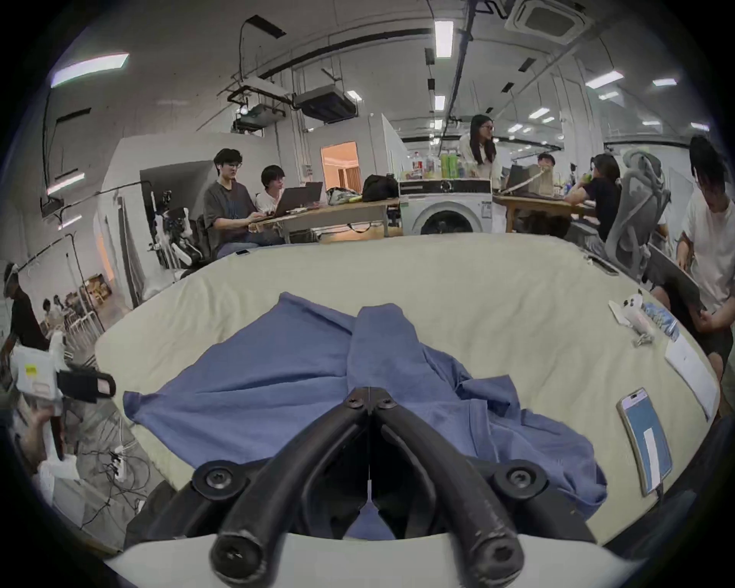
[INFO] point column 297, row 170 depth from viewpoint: 5.36 meters
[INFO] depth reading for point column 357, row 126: 5.00 meters
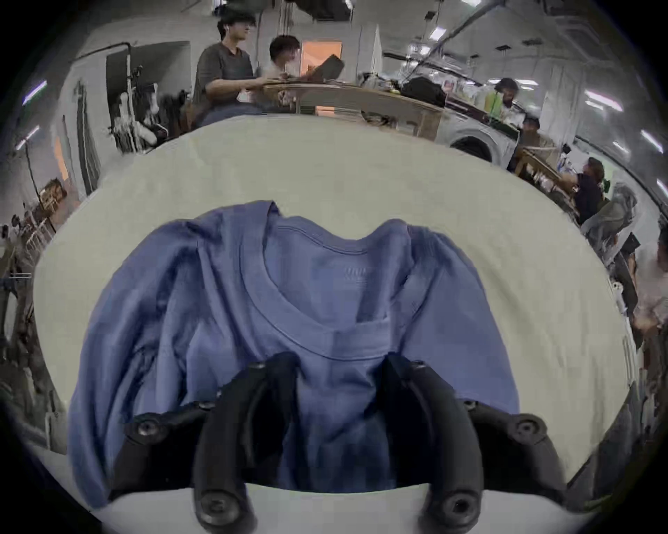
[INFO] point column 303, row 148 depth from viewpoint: 0.32 meters
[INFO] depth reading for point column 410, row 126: 1.01 meters
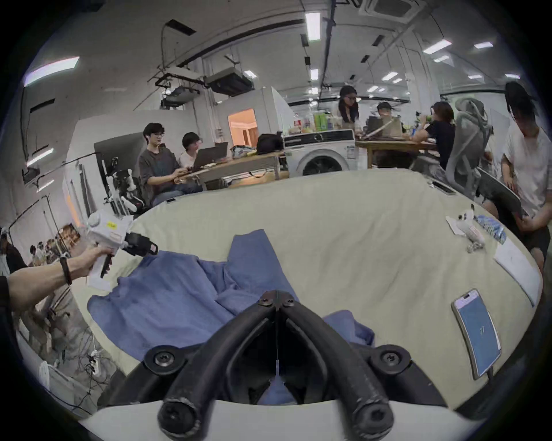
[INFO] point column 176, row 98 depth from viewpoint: 3.85 meters
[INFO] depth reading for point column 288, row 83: 5.90 meters
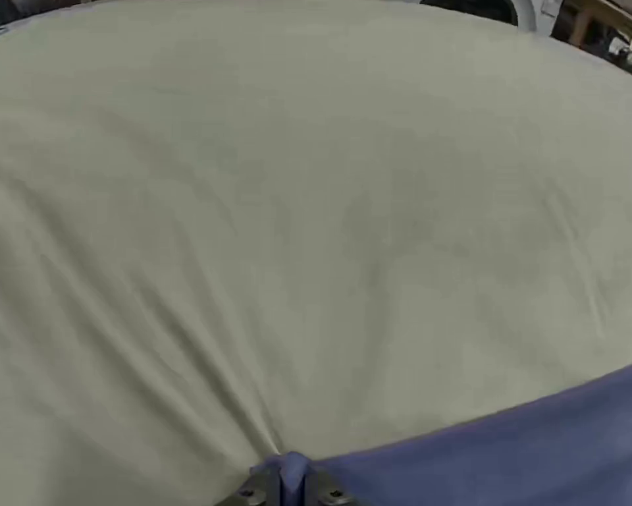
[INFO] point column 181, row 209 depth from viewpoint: 0.15 meters
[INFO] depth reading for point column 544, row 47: 0.61 meters
